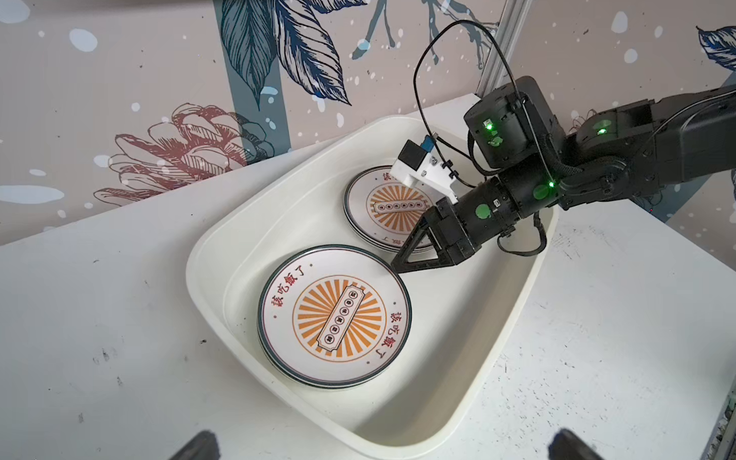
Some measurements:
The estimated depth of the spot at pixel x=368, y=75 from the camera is 68.9 cm.
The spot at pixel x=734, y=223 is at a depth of 61.1 cm.
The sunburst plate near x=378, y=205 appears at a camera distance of 55.4 cm.
